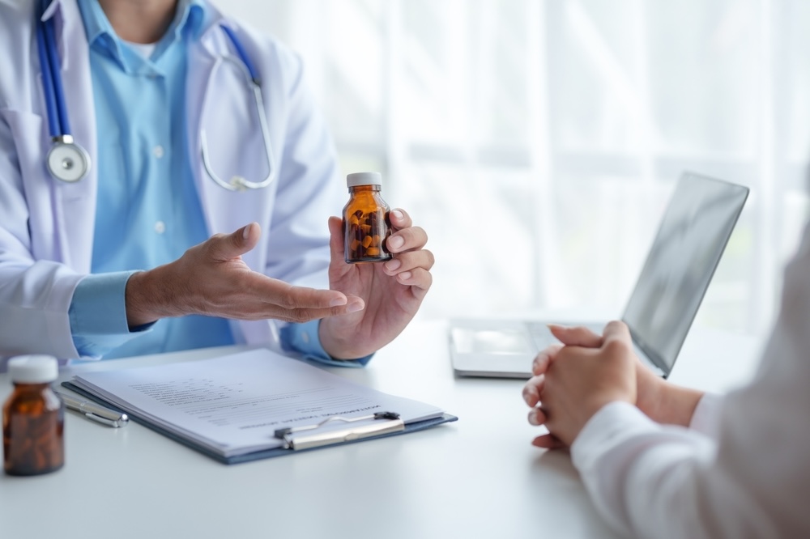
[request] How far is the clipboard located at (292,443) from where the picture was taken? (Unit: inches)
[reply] 33.7
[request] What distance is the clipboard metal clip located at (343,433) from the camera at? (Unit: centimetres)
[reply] 87.6
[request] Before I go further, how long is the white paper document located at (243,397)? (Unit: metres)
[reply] 0.296
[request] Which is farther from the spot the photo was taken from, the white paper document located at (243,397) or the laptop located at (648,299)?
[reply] laptop
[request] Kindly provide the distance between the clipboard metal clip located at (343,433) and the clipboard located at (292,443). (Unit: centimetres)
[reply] 4.1
